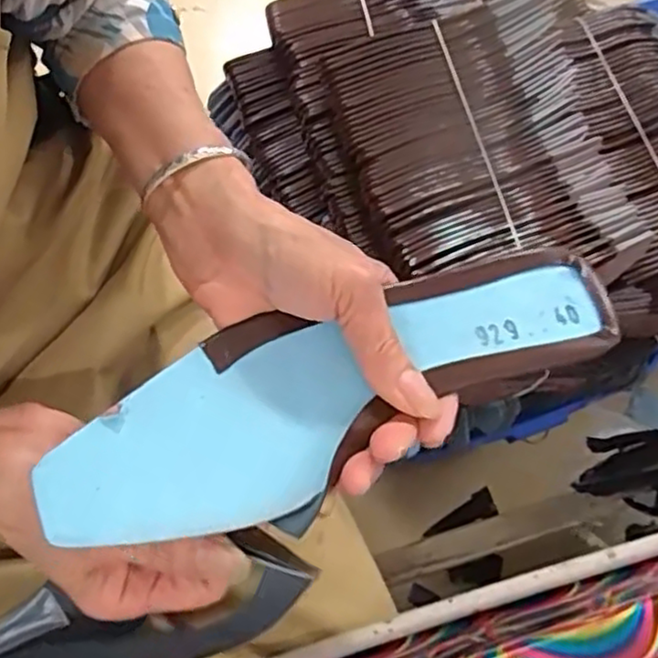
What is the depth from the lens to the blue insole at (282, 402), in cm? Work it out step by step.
Opposite edges: (36, 468), (596, 334)
Real size across the line of sight ≈ 24.4 cm
Size in pixels = √((596 − 36)² + (468 − 334)²) = 576 px
Focal length ≈ 680 px
Distance from the camera = focal length × real size / size in pixels = 680 × 24.4 / 576 = 28.8 cm
